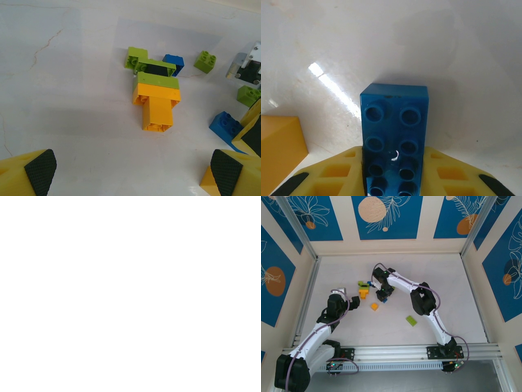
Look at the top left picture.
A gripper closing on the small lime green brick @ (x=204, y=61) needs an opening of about 3.4cm.
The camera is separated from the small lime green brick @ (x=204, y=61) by 30.0cm.
